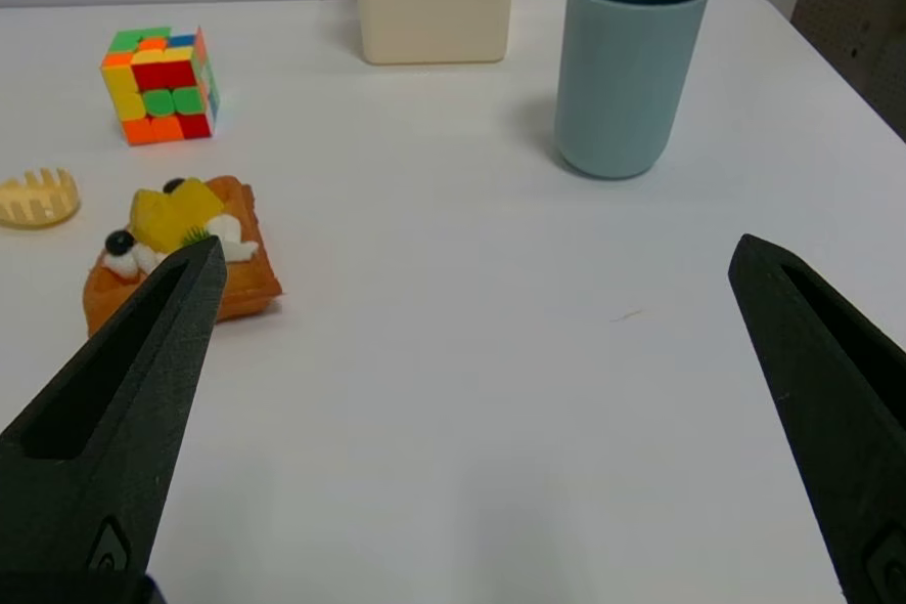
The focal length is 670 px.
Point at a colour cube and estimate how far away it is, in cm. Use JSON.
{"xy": [155, 68], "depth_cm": 40.7}
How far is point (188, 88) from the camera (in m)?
0.42
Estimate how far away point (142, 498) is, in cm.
8.3
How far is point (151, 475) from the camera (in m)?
0.09
